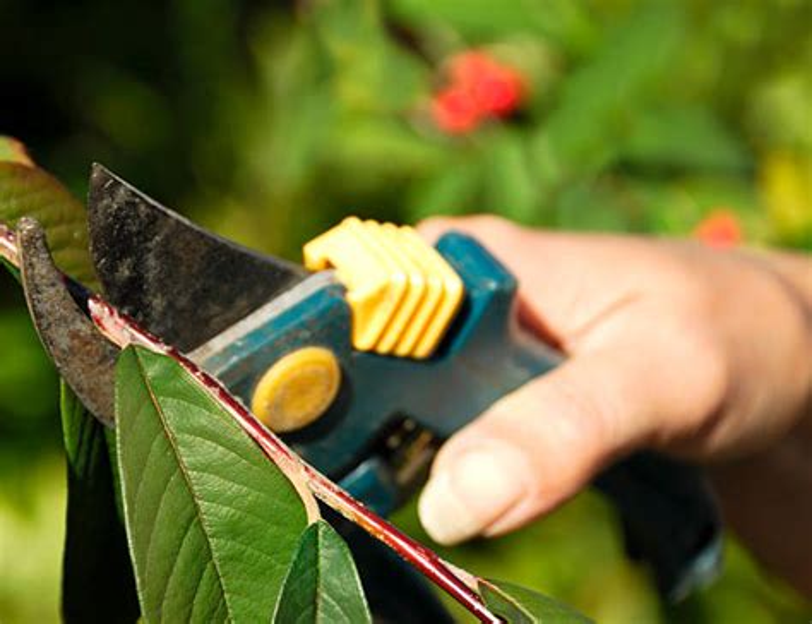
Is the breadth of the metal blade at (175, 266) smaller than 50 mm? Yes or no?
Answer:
yes
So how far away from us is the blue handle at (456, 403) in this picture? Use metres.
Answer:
Maybe 0.56 m.
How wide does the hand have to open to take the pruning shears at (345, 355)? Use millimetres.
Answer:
56 mm, roughly.
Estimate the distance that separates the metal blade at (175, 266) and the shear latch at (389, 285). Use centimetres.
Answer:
Looks like 5 cm.
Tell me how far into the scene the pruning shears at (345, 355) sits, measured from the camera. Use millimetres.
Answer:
The pruning shears at (345, 355) sits about 517 mm away.
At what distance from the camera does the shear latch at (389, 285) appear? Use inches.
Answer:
About 20 in from the camera.
